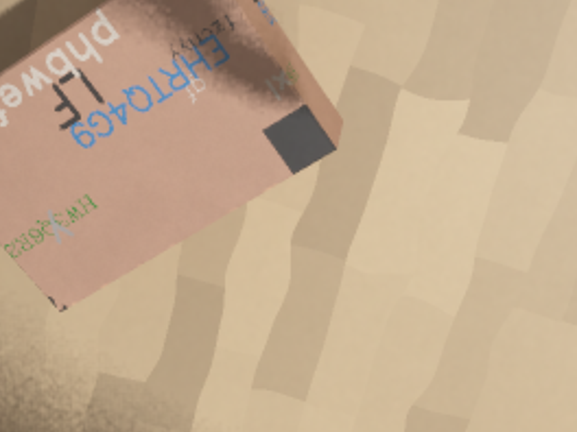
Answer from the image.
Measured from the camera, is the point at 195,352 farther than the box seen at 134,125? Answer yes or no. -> yes
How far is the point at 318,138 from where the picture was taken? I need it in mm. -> 192 millimetres
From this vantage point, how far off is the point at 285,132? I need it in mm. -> 192 millimetres
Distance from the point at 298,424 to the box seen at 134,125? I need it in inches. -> 4.9 inches
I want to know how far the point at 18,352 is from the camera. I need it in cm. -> 26.6 centimetres
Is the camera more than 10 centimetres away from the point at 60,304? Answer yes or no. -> yes
